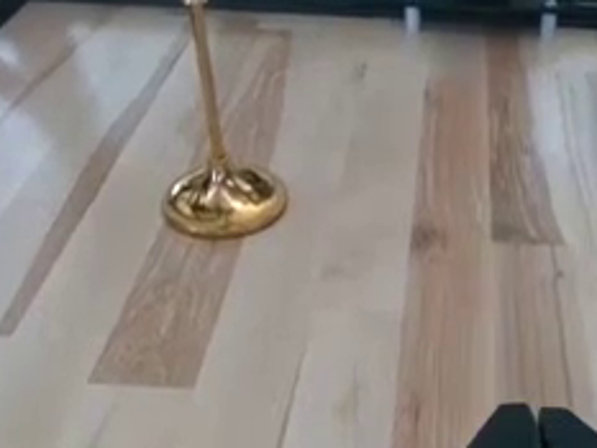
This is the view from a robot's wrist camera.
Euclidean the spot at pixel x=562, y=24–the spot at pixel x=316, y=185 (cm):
29.2
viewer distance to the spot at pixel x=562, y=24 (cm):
65.5
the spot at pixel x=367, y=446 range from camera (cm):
33.6
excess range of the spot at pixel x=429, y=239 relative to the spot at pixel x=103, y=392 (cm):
7.2
